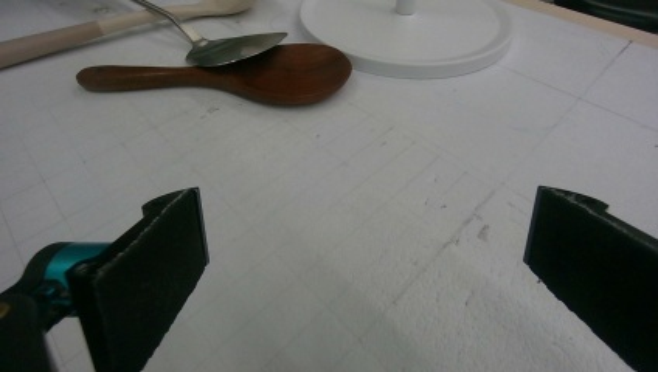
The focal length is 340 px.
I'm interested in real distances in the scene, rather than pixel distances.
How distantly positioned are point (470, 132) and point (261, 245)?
0.160m

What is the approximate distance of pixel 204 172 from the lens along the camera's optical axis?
0.684ft

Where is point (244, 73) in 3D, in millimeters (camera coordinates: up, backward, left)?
(85, -257, 65)

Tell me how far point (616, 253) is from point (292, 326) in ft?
0.399

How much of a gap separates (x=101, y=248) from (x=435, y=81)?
0.262 metres

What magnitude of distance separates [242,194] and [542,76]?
0.258 m

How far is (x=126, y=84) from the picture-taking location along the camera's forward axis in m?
0.257

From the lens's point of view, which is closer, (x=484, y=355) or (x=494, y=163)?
(x=484, y=355)

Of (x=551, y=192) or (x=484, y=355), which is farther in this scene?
(x=484, y=355)

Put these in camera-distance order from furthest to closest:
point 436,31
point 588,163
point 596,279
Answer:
point 436,31 > point 588,163 > point 596,279

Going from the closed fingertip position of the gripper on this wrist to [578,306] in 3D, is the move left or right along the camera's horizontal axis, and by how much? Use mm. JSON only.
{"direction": "right", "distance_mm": 48}

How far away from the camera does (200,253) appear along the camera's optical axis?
8.9cm

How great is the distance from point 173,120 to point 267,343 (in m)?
0.173

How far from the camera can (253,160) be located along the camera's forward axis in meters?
0.216

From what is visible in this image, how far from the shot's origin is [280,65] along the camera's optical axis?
26.8 cm

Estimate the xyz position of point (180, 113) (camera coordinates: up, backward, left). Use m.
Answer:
(0.052, -0.246, 0.109)

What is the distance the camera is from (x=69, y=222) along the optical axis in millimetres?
185

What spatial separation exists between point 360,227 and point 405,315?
5.1cm

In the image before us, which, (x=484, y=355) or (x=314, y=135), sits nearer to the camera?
(x=484, y=355)

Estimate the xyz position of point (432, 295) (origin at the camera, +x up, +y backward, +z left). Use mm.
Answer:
(-52, -159, -48)

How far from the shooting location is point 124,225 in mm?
184

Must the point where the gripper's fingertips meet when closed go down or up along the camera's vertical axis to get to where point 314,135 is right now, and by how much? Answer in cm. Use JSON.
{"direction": "up", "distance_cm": 4.0}

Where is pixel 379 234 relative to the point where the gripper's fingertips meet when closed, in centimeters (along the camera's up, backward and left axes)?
(-2.0, -6.8, -1.8)

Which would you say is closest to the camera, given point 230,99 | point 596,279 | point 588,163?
point 596,279

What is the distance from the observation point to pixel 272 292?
160 millimetres

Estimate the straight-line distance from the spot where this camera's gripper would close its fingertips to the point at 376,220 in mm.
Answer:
76

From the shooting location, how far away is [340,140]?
0.228 m
